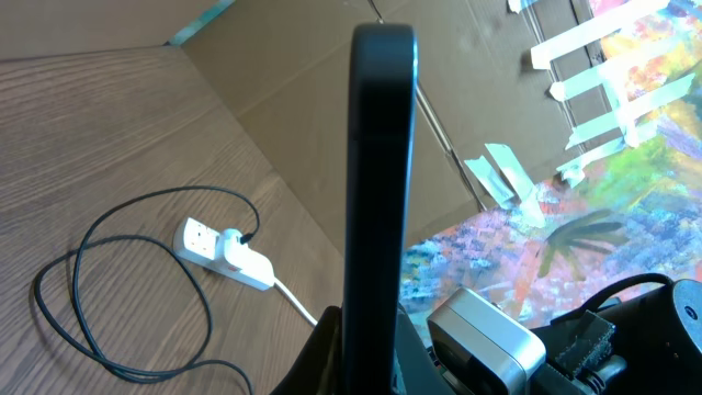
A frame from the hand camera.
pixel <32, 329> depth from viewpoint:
332 mm
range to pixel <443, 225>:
1068 mm
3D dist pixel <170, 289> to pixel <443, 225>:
782 mm
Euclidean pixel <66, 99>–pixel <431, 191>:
826 mm
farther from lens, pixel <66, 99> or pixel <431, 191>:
pixel <431, 191>
